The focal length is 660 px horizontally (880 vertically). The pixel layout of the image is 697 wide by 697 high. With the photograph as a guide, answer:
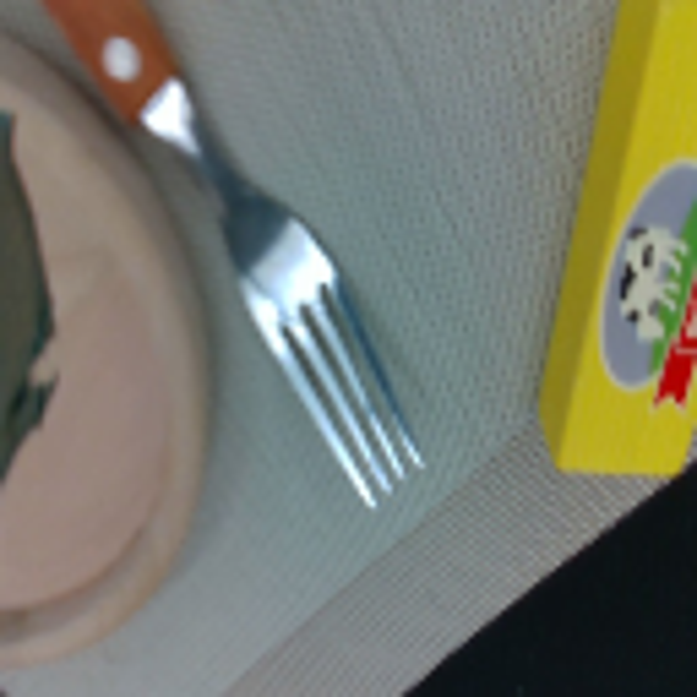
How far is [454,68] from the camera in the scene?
0.524ft

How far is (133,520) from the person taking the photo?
0.19m

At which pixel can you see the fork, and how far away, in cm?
(307, 323), 18.0 cm

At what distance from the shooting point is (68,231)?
155 millimetres

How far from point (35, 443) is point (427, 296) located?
0.11m

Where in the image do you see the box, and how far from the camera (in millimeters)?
(634, 247), 162 millimeters

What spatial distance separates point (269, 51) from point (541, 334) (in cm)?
9.3

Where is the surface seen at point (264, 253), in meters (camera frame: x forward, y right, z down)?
(0.172, -0.022, -0.020)

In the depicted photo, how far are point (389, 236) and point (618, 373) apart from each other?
0.215 ft

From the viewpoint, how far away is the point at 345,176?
169 millimetres

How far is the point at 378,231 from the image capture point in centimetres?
17.5

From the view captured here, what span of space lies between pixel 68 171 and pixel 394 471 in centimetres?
11.0

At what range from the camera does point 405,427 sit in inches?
7.59

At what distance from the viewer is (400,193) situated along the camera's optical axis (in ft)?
0.56

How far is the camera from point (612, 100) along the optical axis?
0.16 m

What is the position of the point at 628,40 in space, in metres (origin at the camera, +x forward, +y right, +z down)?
(0.152, 0.064, -0.053)
